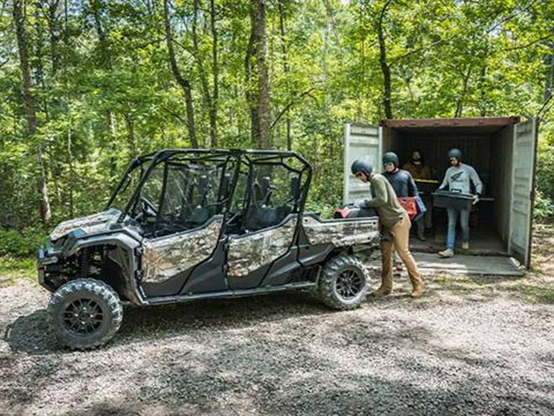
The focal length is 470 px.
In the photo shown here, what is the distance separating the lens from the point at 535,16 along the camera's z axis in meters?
10.9

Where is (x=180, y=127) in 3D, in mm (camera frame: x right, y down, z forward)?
(-2819, -2342, 13844)

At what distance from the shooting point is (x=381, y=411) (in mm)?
3158

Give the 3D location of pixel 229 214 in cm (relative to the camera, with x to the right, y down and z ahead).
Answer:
(-52, 7, 519)

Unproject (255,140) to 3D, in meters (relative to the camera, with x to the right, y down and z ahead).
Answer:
(-0.48, -1.50, 10.47)

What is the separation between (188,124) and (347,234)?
7806 millimetres

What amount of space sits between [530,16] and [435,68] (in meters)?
2.34

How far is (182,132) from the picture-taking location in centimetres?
1416

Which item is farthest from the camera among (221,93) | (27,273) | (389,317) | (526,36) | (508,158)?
(221,93)

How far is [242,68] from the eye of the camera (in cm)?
1338

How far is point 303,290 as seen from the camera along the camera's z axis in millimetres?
5891

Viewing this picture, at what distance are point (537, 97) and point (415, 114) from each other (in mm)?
3924

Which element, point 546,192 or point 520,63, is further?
point 546,192

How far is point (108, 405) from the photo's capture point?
3.26 metres

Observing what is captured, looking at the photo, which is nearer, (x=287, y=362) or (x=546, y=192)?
(x=287, y=362)

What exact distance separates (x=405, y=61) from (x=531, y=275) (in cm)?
680

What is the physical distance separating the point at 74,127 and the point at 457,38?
870 centimetres

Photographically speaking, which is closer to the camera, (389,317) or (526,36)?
(389,317)

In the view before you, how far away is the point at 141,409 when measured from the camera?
3.21 m

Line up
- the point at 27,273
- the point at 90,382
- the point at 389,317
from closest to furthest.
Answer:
the point at 90,382 → the point at 389,317 → the point at 27,273

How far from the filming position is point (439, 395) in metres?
3.37

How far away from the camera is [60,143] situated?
12.6 meters

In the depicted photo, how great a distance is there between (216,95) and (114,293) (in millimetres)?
9050
